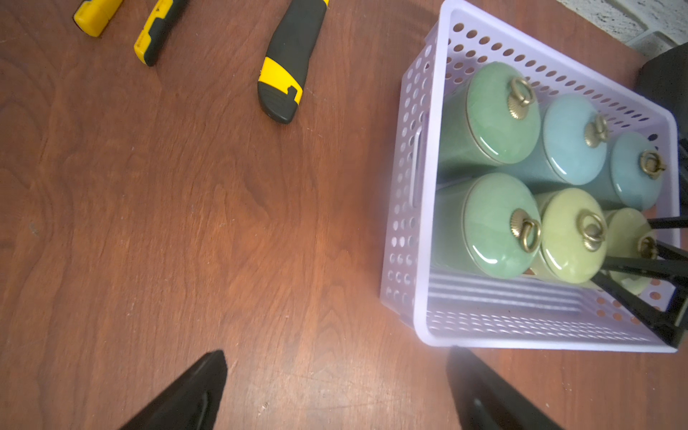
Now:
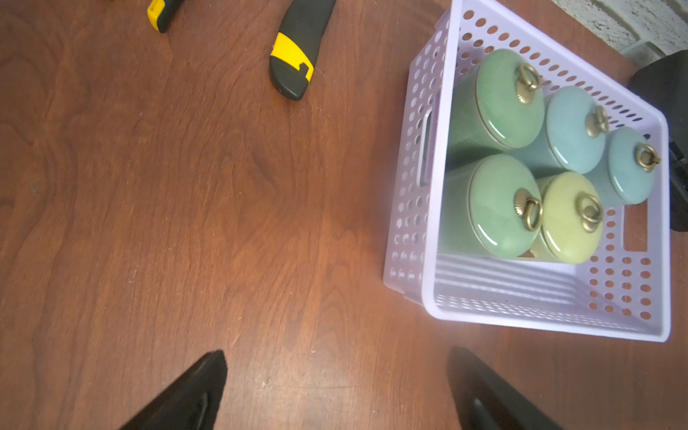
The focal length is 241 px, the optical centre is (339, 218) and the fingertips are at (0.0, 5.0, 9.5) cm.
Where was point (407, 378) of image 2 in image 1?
[407, 394]
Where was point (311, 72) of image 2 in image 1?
[300, 94]
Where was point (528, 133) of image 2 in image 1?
[523, 148]
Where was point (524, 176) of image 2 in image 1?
[521, 195]
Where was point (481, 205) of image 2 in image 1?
[475, 228]
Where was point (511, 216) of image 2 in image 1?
[507, 237]
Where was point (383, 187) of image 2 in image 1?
[378, 203]
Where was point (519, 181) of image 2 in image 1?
[515, 201]
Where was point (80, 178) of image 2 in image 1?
[76, 216]
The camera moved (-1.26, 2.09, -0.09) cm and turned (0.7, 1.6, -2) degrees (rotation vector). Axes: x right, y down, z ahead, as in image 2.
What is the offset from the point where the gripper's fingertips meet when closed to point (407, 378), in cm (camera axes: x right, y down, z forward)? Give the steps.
In image 1: (407, 394)
Lens distortion: small
Corrected for the turn = (407, 394) rotated by (-0.7, -1.6, 2) degrees = (394, 399)
Parallax in y = 399 − 378 = 21 px
Pixels from centre = 399 − 218 = 181 px
Depth = (focal length × move down − pixels from centre × move ahead) ÷ parallax = (241 × 2.09 − 181 × (-0.09)) ÷ 21 = (503.69 − (-16.29)) ÷ 21 = 519.98 ÷ 21 = 24.8 cm
Right of the camera ≈ 7.0 cm
Down from the camera ≈ 15.4 cm
Offset = (right, down, depth) − fingertips = (7.0, 15.4, 24.8) − (0.0, 5.0, 9.5) = (7.0, 10.4, 15.3) cm
Between the fingers? no
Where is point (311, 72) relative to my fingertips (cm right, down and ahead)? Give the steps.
In image 1: (300, 94)
Lens distortion: small, but non-square pixels can throw off triangulation
Depth ≈ 22.3 cm
Right of the camera ≈ -2.5 cm
Down from the camera ≈ -12.7 cm
Offset = (right, down, depth) − fingertips = (-2.5, -12.7, 22.3) − (0.0, 5.0, 9.5) = (-2.5, -17.7, 12.8) cm
Between the fingers? no
